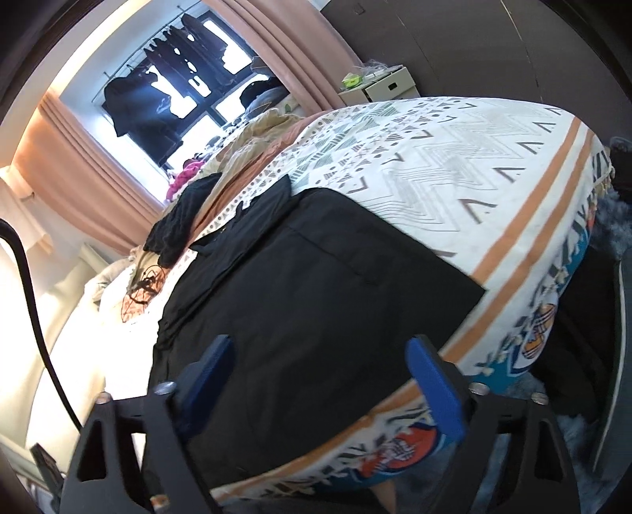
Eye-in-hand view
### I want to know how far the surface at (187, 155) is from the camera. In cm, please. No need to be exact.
Roughly 213 cm

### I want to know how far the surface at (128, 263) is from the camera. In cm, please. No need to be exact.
Roughly 140 cm

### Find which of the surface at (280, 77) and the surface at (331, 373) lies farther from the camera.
The surface at (280, 77)

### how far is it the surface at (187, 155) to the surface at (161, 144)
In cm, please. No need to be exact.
Roughly 64 cm

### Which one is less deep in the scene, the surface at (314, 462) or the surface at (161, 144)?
The surface at (314, 462)

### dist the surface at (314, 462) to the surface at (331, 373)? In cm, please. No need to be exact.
Roughly 11 cm

